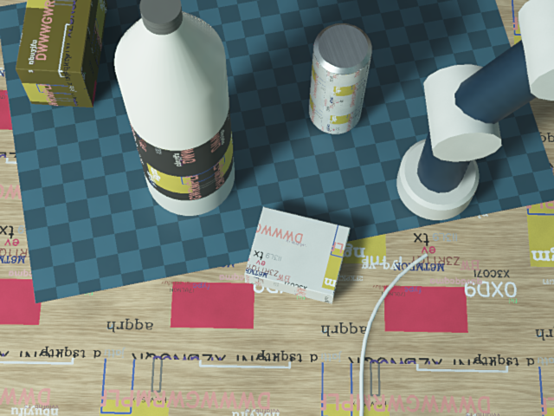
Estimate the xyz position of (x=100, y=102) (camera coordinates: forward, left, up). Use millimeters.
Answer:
(1081, 181, 108)

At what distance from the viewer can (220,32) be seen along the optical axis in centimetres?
111.2

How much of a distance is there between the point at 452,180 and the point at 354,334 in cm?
17.2

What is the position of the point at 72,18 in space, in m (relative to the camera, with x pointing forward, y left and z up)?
(1.031, 0.200, 0.185)

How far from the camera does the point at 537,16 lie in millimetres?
789

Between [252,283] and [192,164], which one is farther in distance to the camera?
[252,283]

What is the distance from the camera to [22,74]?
1.02m

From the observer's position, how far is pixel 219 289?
1010 mm

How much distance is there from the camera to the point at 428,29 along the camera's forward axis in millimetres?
1115

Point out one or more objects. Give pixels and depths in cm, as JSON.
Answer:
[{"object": "box", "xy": [297, 255], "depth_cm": 99.4}, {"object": "bottle", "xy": [178, 107], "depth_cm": 82.0}]

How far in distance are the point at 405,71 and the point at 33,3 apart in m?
0.38

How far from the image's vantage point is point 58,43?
1021 millimetres

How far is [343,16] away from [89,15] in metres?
0.27

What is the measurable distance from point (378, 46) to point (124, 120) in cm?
27.7

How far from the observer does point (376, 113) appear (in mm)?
1079

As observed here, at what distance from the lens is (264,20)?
1118 mm

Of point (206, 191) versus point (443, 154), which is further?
point (206, 191)

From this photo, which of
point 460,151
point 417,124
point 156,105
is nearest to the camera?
point 156,105
